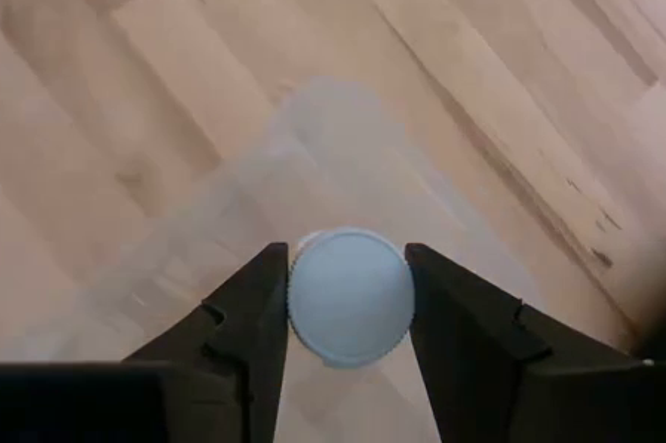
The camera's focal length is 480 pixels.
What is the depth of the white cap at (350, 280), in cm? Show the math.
Actual size ≈ 2.7 cm
Edge pixels: (350, 228), (350, 366)
Size in the image = 366 - 228 = 138 px
Distance = focal length · actual size / size in the image = 480 · 2.7 / 138 = 9.4 cm
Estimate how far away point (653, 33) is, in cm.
34.5
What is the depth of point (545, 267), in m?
0.292
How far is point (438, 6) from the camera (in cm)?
31.2
